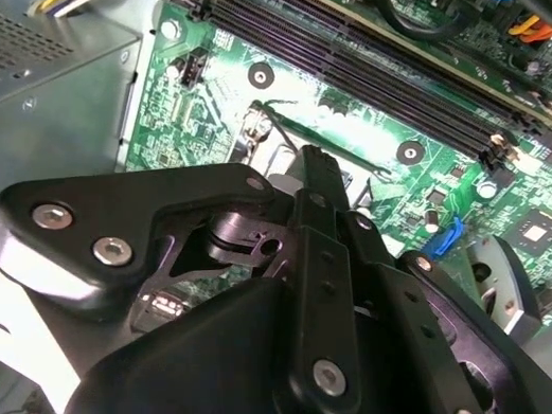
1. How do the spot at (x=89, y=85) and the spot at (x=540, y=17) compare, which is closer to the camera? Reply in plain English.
Of the spot at (x=89, y=85) and the spot at (x=540, y=17), the camera is closer to the spot at (x=540, y=17).
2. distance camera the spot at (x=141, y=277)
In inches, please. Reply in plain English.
The camera sees the spot at (x=141, y=277) at a depth of 2.9 inches.
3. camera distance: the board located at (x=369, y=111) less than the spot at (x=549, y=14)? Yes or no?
No
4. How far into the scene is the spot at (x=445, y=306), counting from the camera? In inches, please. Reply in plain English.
Measured from the camera, the spot at (x=445, y=306) is 4.3 inches away.
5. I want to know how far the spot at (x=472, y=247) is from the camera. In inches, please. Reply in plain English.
The z-distance from the camera to the spot at (x=472, y=247) is 7.2 inches.
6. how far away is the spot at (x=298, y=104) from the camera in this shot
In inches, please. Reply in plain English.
The distance between the lens and the spot at (x=298, y=104) is 7.4 inches.
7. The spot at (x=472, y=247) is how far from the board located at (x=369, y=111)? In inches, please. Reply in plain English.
The board located at (x=369, y=111) and the spot at (x=472, y=247) are 2.9 inches apart.
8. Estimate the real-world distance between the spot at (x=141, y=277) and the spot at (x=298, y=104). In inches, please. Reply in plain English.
The 3D distance between the spot at (x=141, y=277) and the spot at (x=298, y=104) comes to 5.2 inches.
